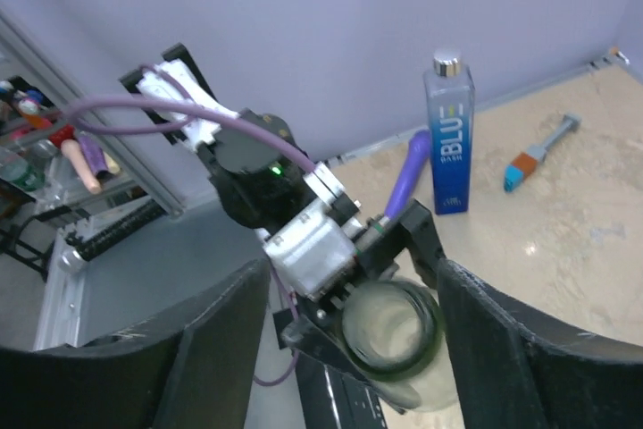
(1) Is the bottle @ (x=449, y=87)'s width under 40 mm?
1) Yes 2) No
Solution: 2
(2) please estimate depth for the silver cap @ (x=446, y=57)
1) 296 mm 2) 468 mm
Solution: 2
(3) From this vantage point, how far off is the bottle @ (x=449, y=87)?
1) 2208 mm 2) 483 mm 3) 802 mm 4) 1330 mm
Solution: 2
